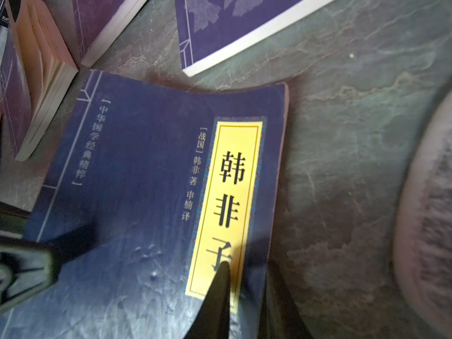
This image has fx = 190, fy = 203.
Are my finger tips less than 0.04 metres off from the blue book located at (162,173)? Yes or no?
No

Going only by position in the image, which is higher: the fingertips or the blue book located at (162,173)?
The blue book located at (162,173)

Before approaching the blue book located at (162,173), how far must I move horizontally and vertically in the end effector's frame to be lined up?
Left: 0.054 metres, up: 0.033 metres

